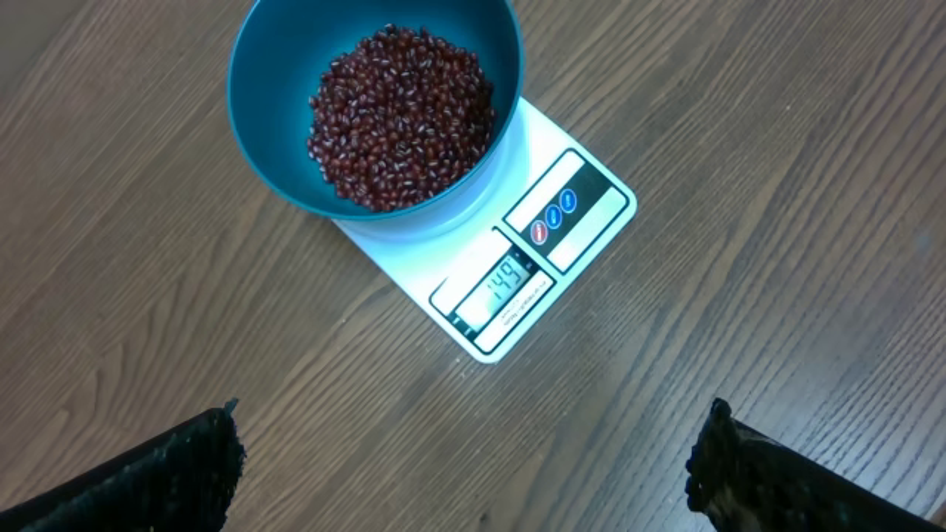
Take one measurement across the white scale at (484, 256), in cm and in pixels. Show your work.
True size ≈ 15.3 cm
Edge pixels: (411, 297), (567, 133)
Size in pixels = √((567 - 411)² + (297 - 133)²) = 226 px
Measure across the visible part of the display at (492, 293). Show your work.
True size ≈ 5.2 cm
Edge pixels: (466, 321), (520, 264)
Size in pixels = √((520 - 466)² + (321 - 264)²) = 79 px
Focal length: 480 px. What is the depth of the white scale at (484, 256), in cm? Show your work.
Distance from the camera = focal length · true size / size in pixels = 480 · 15.3 / 226 = 32.5 cm
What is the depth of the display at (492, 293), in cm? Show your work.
Distance from the camera = focal length · true size / size in pixels = 480 · 5.2 / 79 = 31.6 cm
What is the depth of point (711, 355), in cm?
31.2
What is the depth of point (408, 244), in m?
0.326
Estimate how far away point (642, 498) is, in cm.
30.5
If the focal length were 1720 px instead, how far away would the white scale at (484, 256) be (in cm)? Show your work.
Distance from the camera = focal length · true size / size in pixels = 1720 · 15.3 / 226 = 116.4 cm
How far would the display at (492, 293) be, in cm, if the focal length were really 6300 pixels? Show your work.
Distance from the camera = focal length · true size / size in pixels = 6300 · 5.2 / 79 = 414.7 cm
